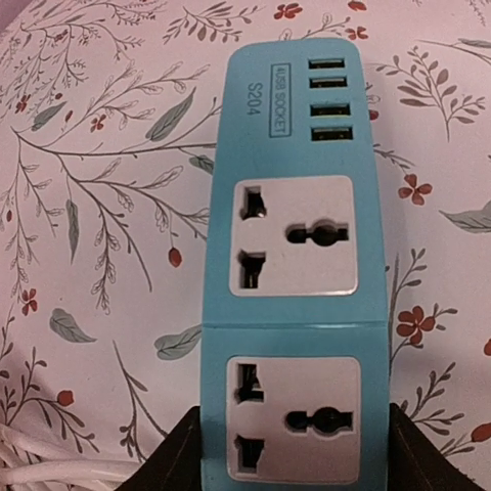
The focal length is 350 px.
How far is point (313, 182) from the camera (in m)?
0.096
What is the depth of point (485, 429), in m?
0.094
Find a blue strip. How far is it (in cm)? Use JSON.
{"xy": [294, 277], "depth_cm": 8.8}
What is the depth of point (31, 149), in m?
0.177
